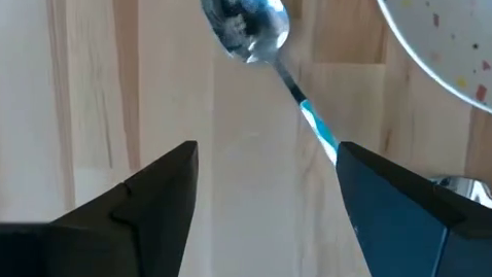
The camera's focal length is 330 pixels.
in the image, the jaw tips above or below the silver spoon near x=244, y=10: Below.
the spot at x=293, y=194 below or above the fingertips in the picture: Below.
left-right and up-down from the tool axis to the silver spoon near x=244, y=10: Left by 1.0 cm, then up by 4.1 cm.
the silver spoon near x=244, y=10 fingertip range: 8.5 cm.
